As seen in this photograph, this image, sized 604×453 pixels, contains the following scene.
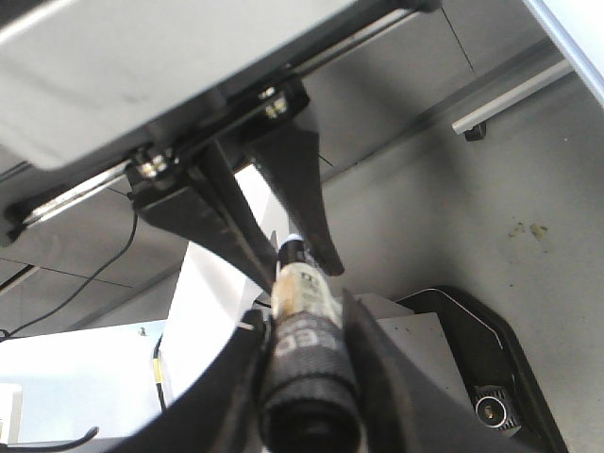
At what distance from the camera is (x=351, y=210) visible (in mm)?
1224

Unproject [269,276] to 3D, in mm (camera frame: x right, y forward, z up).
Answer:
(-11, 178, -23)

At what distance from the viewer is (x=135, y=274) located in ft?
4.629

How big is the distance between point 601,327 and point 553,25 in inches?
25.81

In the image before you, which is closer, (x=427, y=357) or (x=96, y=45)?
(x=96, y=45)

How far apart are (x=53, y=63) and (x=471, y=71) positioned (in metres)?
1.056

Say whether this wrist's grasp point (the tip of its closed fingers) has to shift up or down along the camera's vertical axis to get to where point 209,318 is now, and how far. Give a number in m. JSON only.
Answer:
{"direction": "down", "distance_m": 0.086}

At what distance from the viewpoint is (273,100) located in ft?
0.457

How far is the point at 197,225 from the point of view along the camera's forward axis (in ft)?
0.510

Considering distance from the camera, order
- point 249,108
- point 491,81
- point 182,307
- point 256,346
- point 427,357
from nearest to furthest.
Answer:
point 256,346 → point 249,108 → point 182,307 → point 427,357 → point 491,81

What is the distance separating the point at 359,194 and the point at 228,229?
108.3cm

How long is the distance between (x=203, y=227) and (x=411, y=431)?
0.109 metres

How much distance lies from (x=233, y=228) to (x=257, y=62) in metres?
0.060

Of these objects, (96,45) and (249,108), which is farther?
(249,108)

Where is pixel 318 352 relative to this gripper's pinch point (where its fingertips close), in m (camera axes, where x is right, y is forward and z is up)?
(0.001, -0.028, 0.006)

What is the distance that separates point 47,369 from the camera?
619 mm

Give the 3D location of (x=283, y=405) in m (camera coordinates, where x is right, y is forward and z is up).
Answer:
(-0.002, 0.073, -0.029)

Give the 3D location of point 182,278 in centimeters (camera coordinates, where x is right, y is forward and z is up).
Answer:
(-13.8, 55.0, -7.5)

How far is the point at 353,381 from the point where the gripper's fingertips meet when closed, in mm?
38

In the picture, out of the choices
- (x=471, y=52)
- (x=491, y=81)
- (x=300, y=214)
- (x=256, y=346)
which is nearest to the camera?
(x=256, y=346)

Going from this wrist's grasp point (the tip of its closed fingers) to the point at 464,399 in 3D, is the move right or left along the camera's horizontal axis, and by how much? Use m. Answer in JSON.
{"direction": "right", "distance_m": 0.274}

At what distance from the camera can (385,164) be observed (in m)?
1.208

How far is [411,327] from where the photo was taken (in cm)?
79.6

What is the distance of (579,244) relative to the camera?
2.988ft

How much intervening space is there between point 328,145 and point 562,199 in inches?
20.20

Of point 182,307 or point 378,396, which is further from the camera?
point 182,307

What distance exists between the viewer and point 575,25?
402 mm
